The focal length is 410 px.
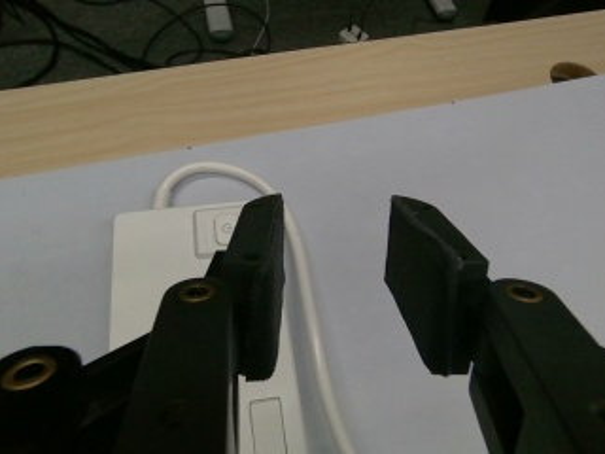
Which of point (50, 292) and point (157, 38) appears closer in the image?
point (50, 292)

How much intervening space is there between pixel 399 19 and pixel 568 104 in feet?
3.86

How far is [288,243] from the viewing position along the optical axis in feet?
0.82

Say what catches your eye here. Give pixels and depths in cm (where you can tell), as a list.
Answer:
- power strip (154, 284): 20.9 cm
- cord (303, 284)
- wooden strip (286, 93): 33.5 cm

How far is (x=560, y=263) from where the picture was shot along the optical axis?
25.9 centimetres

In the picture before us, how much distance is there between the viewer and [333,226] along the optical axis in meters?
0.26

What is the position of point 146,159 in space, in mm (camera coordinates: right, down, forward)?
(-102, -44, 271)

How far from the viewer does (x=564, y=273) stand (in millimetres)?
256

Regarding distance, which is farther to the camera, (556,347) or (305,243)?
(305,243)

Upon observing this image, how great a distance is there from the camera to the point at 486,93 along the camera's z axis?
347 millimetres

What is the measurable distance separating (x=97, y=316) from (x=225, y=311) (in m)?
0.18

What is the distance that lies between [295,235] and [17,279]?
0.516 feet

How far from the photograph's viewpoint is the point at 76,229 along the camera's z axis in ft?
0.80

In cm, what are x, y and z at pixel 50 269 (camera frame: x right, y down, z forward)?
(-14.3, 2.4, 23.3)

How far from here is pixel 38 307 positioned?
0.731 feet

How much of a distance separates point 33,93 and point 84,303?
0.18 metres

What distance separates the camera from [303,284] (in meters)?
0.23

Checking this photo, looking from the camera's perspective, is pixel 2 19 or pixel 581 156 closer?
pixel 581 156
